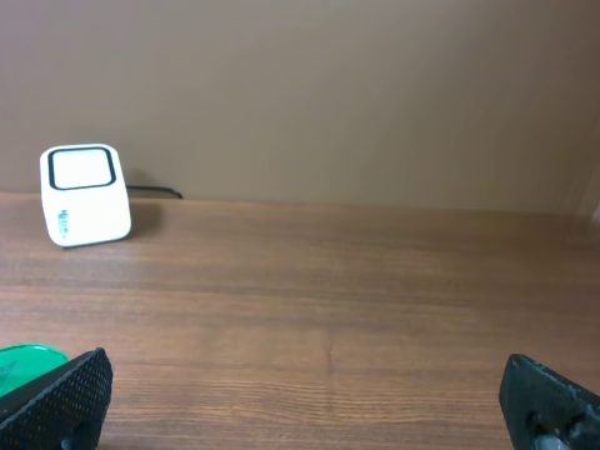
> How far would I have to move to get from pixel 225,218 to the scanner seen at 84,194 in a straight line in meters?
Close to 0.180 m.
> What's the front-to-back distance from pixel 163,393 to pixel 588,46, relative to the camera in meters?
By about 0.252 m.
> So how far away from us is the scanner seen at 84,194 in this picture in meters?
Depth: 0.470 m.
